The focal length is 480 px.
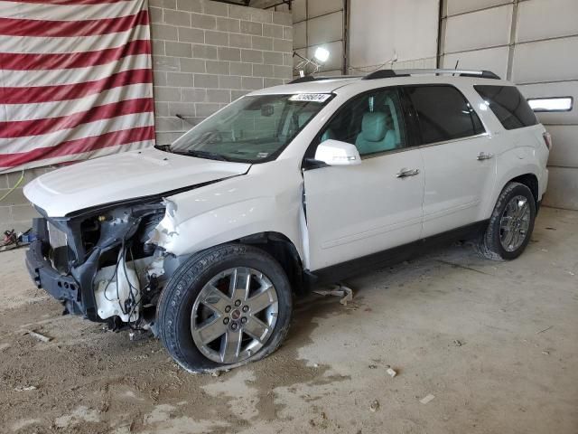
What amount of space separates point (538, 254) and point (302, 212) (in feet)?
10.9

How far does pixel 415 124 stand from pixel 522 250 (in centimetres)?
218

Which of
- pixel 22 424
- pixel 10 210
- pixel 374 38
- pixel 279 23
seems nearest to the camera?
pixel 22 424

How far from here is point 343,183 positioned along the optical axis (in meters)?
3.18

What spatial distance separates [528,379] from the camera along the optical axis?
282 cm

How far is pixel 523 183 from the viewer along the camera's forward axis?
4.73 m

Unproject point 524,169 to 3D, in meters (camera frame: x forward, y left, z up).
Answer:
(4.55, -2.22, 0.45)

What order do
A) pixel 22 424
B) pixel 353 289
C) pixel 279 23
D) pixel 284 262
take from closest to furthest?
pixel 22 424 < pixel 284 262 < pixel 353 289 < pixel 279 23

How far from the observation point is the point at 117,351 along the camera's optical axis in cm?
320

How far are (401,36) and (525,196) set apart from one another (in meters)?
6.59

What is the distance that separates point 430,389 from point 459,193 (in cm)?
183

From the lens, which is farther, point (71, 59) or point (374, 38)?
point (374, 38)

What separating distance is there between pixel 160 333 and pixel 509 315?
2600 mm

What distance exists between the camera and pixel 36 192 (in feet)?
9.82

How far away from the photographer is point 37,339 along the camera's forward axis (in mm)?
3379

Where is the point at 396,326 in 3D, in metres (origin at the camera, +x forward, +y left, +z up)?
(3.51, -0.78, -0.80)

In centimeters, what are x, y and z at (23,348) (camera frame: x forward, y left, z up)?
(325, 178, -88)

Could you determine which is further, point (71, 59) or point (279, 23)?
point (279, 23)

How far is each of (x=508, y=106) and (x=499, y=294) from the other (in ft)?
5.75

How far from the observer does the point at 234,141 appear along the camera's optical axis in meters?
3.52

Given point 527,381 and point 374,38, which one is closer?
point 527,381

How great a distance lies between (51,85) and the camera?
5.76 m

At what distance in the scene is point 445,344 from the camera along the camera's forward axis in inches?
127
